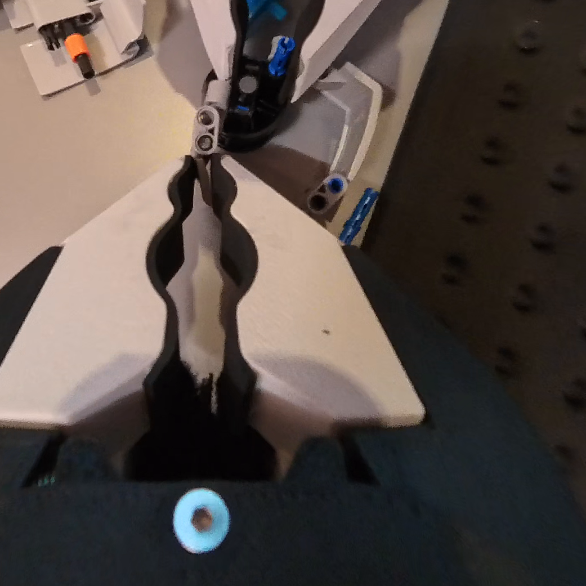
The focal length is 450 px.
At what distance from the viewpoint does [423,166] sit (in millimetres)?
165

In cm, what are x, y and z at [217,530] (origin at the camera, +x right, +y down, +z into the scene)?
(-0.9, 2.5, 5.5)

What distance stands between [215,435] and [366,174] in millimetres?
112

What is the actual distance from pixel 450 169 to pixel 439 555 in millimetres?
134

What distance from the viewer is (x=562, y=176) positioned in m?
0.169

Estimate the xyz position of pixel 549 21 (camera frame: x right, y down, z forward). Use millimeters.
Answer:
(90, -98, 166)

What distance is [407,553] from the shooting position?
5.6cm

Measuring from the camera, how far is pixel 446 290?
164 mm

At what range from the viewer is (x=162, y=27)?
0.162m

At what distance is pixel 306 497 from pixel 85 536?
0.024m

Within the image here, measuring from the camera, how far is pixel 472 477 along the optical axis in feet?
0.221

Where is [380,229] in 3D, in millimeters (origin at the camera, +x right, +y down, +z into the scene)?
(30, -25, 170)

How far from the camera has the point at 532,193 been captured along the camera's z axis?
167mm

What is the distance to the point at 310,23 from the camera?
0.122m

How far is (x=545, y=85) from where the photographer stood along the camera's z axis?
0.166 meters
